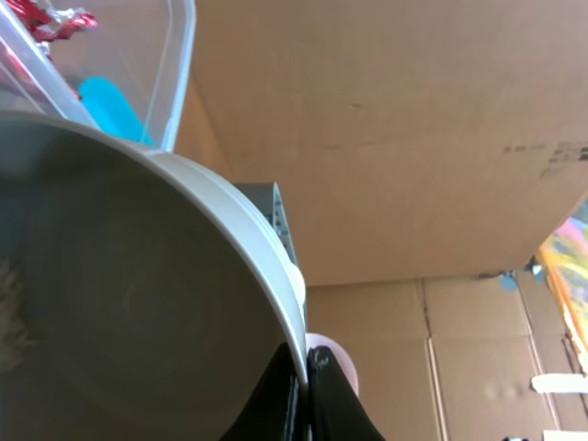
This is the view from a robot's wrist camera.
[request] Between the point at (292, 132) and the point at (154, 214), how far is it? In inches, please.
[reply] 23.8 inches.
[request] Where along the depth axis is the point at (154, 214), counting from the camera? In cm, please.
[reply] 12.4 centimetres.
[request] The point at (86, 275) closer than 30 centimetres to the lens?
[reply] Yes.
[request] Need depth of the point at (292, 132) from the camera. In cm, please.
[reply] 70.6 centimetres.
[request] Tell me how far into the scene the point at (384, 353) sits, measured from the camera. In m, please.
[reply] 1.207 metres.
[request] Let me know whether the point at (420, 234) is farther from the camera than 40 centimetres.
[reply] Yes.
